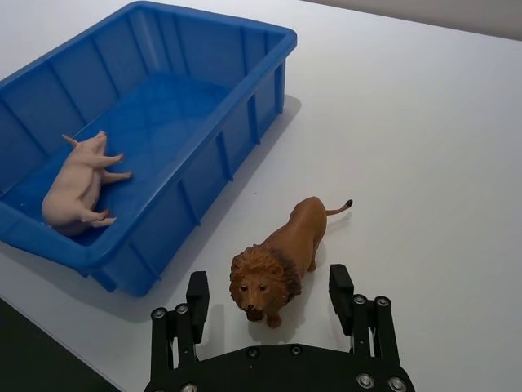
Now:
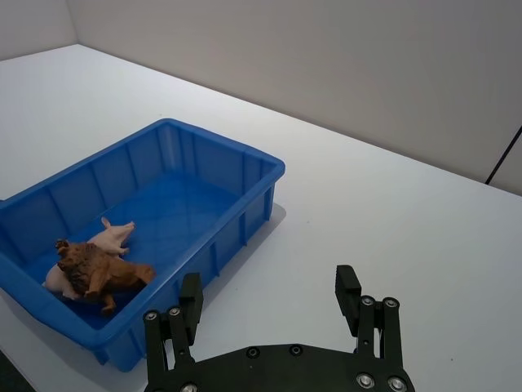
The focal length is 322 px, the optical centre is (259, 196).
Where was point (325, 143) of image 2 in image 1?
[335, 22]
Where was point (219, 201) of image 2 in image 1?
[219, 100]
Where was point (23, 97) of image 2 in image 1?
out of view
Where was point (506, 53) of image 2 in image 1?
out of view
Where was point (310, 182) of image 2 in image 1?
[324, 66]
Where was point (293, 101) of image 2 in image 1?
out of view
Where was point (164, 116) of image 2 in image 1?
hidden
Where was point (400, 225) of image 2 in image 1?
[439, 101]
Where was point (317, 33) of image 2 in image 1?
out of view
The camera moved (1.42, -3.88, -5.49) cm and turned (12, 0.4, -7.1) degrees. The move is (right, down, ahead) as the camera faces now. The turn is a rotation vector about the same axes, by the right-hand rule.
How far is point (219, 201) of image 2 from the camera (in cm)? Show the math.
In image 1: (219, 100)
Lens distortion: small
With the camera's turn undone = (219, 100) rotated by (-12, -0.4, 7.1) degrees = (226, 166)
Disparity in y = 166 - 201 = -35 px
Pixels from centre = 166 - 196 = -30 px
Depth = (focal length * move down - pixels from centre * move ahead) / disparity = (322 * (-3.88) - (-30) * (-5.49)) / (-35) = (-1249.36 - 164.7) / (-35) = -1414.06 / (-35) = 40.4 cm
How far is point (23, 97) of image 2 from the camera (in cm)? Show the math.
In image 1: out of view, so can't triangulate
Depth by eye ≈ 58.9 cm
